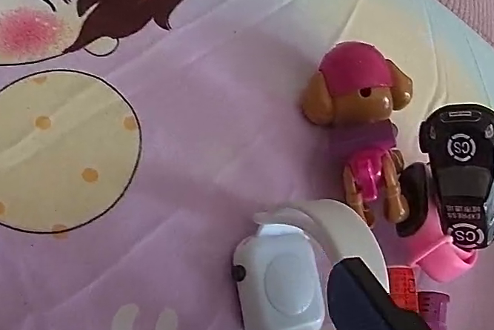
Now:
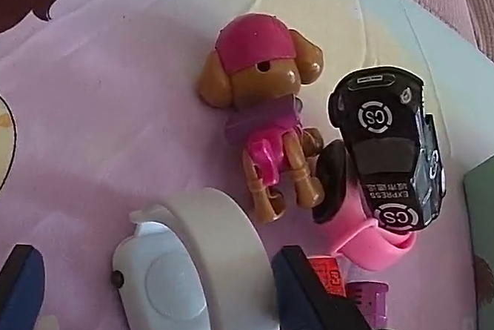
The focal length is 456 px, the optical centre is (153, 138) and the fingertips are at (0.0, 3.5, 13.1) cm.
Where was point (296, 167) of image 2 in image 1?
[391, 185]
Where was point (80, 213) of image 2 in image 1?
[199, 214]
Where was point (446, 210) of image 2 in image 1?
out of view
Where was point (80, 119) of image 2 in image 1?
[200, 127]
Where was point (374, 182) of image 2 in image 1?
[452, 203]
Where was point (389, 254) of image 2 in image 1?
[457, 268]
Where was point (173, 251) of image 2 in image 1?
[288, 252]
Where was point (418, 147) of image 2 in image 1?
[493, 176]
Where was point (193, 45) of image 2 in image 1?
[297, 65]
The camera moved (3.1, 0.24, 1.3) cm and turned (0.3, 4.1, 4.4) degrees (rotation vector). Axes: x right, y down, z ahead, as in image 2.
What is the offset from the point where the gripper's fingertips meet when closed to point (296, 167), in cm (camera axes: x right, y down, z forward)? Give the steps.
Match in image 1: (391, 185)
Lens distortion: too large to triangulate
Depth by eye: about 14.6 cm
Right of the camera: about 4.8 cm
Down from the camera: about 0.9 cm
From the fingertips = (right, down, depth) - fingertips = (4.8, 0.9, 14.6) - (0.0, 3.5, 13.1) = (4.8, -2.6, 1.5) cm
Between the fingers? no
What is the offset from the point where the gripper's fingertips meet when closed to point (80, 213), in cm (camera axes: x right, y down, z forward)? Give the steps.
Match in image 1: (199, 214)
Lens distortion: small
With the camera's turn undone = (199, 214) rotated by (-0.3, -4.1, -4.4) degrees = (172, 214)
Disparity in x = 172 - 80 = 92 px
Pixels from centre = 172 - 153 = 19 px
Depth = (focal length * move right - pixels from centre * move ahead) / disparity = (456 * 3.1 - 19 * 1.3) / 92 = (1413.6 - 24.7) / 92 = 1388.9 / 92 = 15.1 cm
Right of the camera = (x - centre x) * depth / focal length = (80 - 153) * 15.1 / 456 = -2.4 cm
Down from the camera = (y - centre y) * depth / focal length = (213 - 138) * 15.1 / 456 = 2.5 cm
From the fingertips = (right, down, depth) - fingertips = (-2.4, 2.5, 15.1) - (0.0, 3.5, 13.1) = (-2.4, -1.0, 2.0) cm
Between the fingers? no
